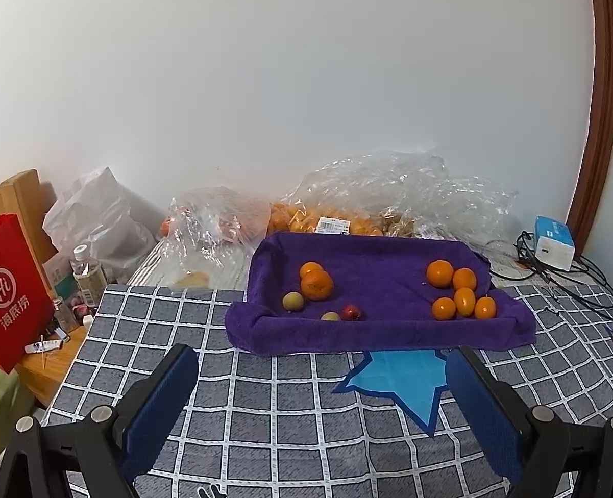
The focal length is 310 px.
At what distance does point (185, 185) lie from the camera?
646 millimetres

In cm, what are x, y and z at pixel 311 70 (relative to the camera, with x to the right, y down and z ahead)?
(0.5, -33.4, 52.1)

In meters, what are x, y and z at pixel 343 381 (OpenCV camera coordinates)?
(0.037, 0.136, 0.303)

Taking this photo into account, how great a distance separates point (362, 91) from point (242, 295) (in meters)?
0.424

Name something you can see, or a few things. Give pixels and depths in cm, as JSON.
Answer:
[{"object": "small red fruit", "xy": [351, 312], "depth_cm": 36.6}, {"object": "purple towel", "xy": [378, 334], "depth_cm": 33.0}, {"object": "white-blue box", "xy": [553, 242], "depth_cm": 48.3}]

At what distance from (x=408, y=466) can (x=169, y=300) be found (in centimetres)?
34.3

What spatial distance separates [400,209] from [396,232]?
0.058 metres

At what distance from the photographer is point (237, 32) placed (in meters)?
0.485

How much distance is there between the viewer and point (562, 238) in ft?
1.588

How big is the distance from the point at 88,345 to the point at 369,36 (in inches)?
26.24

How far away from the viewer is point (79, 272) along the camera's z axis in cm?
45.7

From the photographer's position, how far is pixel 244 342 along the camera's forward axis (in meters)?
0.324

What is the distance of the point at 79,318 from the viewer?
1.881ft

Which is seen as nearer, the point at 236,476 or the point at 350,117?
the point at 236,476

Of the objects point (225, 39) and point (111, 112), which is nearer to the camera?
point (225, 39)

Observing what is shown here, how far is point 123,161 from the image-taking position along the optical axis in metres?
0.620

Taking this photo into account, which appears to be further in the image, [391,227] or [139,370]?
[391,227]

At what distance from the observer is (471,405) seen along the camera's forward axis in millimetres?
81
